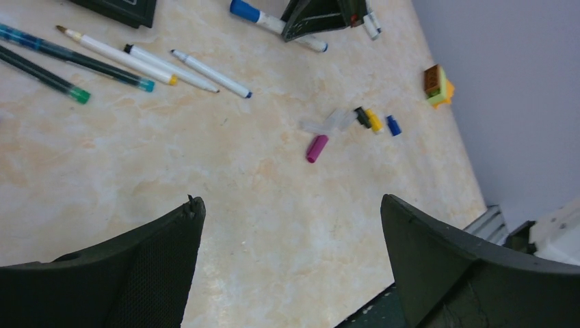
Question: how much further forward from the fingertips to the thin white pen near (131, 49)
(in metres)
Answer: 0.147 m.

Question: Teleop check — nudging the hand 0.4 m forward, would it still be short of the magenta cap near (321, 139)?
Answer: No.

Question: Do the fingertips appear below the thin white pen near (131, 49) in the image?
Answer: Yes.

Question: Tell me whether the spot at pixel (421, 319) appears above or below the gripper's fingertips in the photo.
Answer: Below.

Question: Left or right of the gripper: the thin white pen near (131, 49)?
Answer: Left.

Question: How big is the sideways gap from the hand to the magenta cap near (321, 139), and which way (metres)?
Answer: 0.031 m right.

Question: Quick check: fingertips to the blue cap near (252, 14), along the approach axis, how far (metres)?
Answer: 0.259 m.

